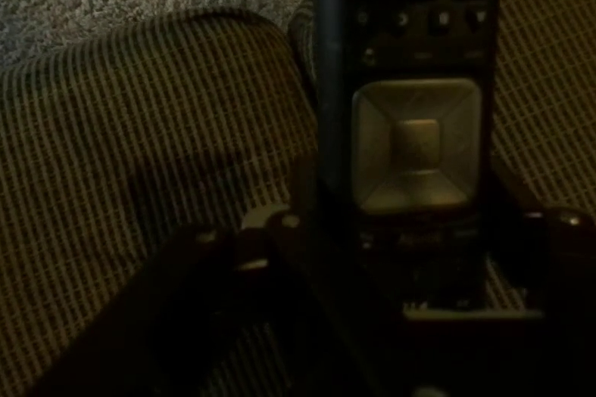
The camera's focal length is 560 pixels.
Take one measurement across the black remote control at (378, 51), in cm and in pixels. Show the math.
Actual size ≈ 4.5 cm
Edges: (315, 51), (495, 51)
Size in pixels = 495 - 315 = 180 px
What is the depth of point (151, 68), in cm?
29.6
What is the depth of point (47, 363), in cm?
26.4
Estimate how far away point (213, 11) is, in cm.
31.5
